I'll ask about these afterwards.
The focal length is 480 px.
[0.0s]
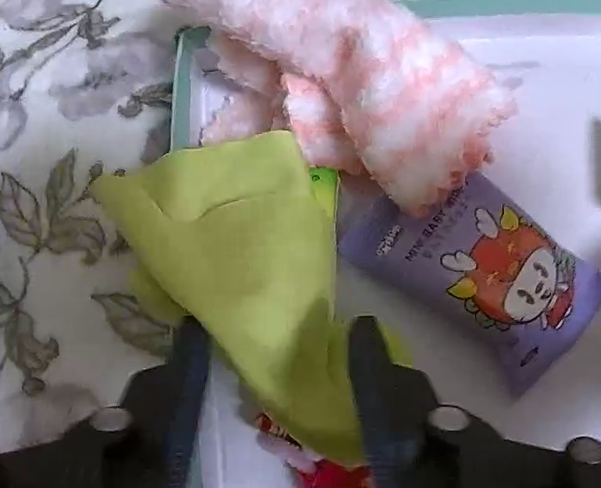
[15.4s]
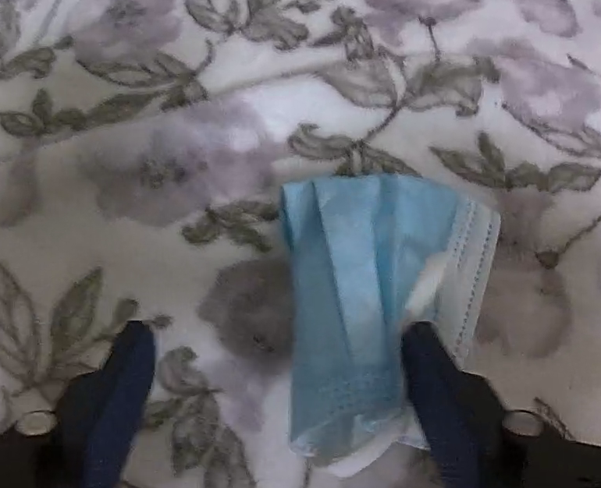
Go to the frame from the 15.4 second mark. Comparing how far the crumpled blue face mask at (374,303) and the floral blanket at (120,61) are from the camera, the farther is the floral blanket.
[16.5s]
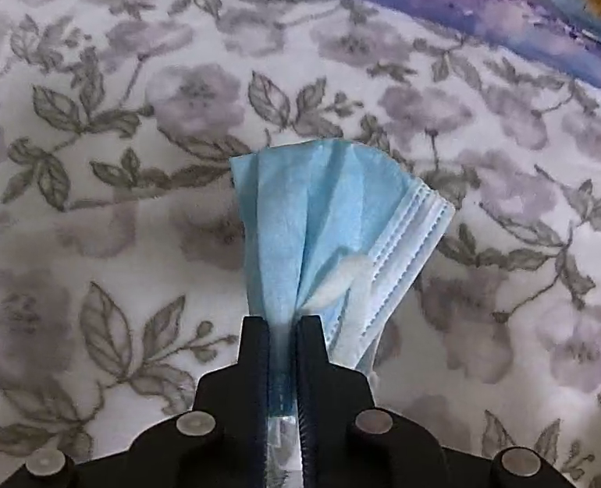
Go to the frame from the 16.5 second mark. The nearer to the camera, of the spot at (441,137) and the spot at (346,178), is the spot at (346,178).
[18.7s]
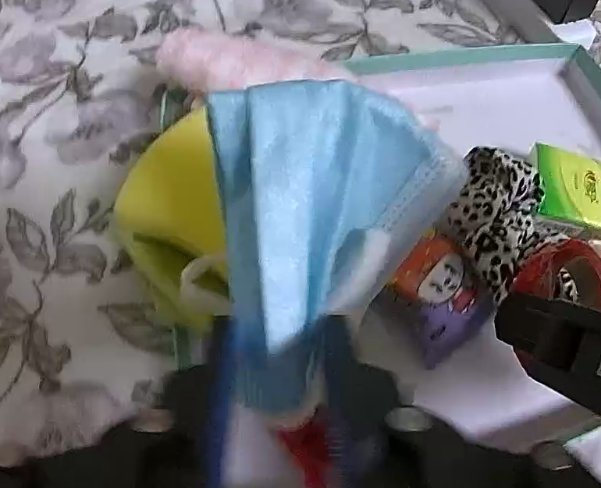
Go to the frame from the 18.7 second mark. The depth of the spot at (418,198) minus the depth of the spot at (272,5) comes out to -8 in.
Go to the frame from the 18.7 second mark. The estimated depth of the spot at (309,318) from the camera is 5 in.
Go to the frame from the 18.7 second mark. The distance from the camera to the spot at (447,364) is 9 in.
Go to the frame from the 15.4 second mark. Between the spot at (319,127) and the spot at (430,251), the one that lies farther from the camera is the spot at (319,127).
